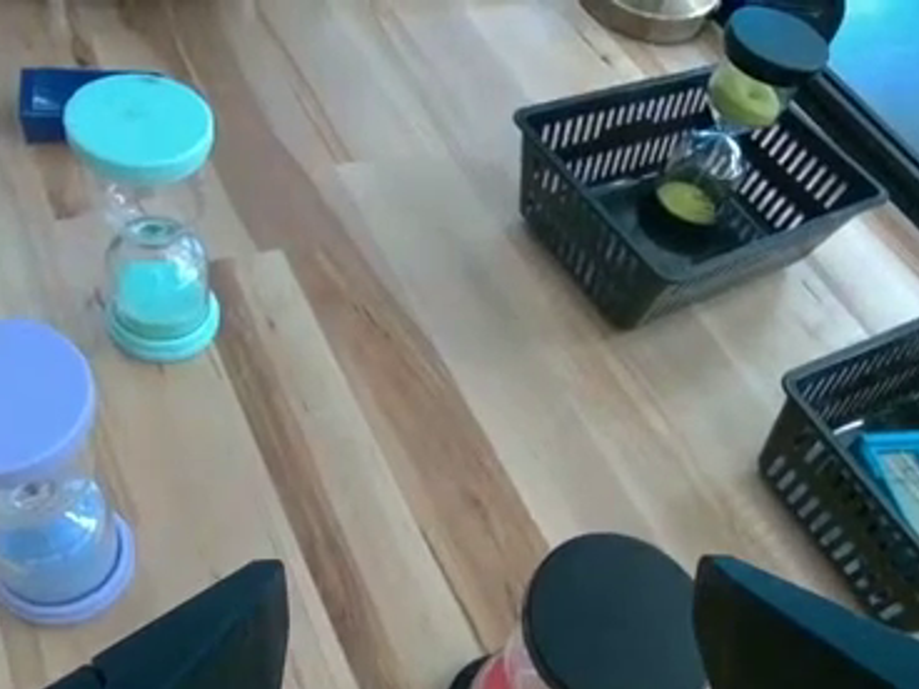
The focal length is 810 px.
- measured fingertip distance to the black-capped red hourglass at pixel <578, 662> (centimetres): 8.0
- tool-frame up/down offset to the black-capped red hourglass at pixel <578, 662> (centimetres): down 5.3
